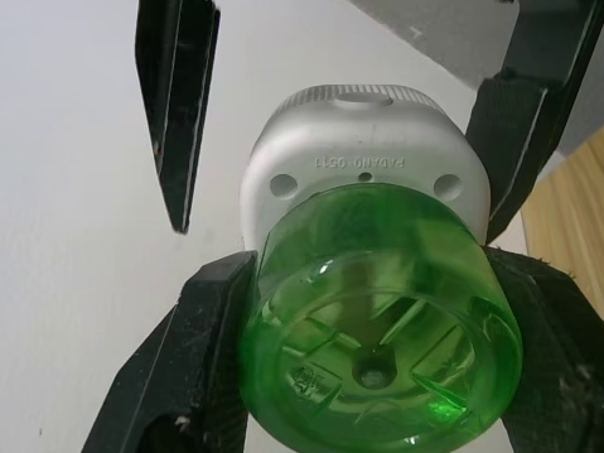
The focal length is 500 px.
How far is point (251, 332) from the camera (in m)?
0.071
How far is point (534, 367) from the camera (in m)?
0.070
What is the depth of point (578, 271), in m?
0.368
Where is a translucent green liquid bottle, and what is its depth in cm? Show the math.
Pixel: (382, 342)
Edges: (255, 297), (519, 362)
Apparent size = √((519 − 255)² + (362 − 297)²) = 272 px
Real size ≈ 3.9 cm
Depth = focal length × real size / apparent size = 500 × 3.9 / 272 = 7.2 cm
